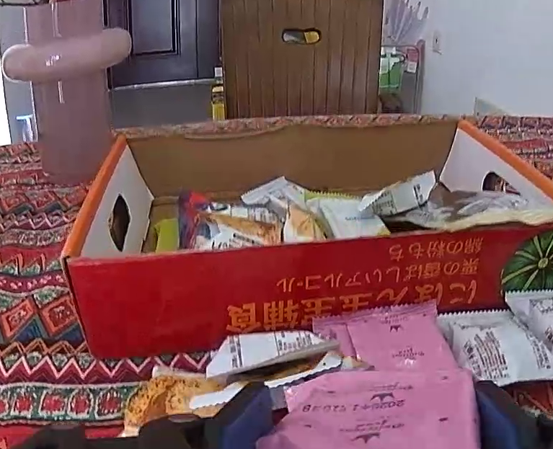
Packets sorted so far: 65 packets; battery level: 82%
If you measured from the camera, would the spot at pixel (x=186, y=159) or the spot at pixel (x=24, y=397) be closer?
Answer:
spot at pixel (x=24, y=397)
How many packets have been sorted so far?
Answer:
65 packets
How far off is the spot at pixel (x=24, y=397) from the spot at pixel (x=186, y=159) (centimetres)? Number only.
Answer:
27.3
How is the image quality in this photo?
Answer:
Fairly bright but somewhat soft and grainy
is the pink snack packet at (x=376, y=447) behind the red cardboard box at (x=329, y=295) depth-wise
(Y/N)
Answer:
N.
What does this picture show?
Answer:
It shows a red cardboard box of wrapped packets on a patterned tablecloth, with more packets lying in front of it.
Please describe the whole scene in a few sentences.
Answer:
An open red cardboard box with orange edges sits on a table covered with a patterned red cloth, holding an assortment of wrapped packets. More packets, including pink and white ones, lie in front of the box near the dark gripper. A pink cup with a handle stands at the left, and a wooden chair back and a dark door are visible behind the table.
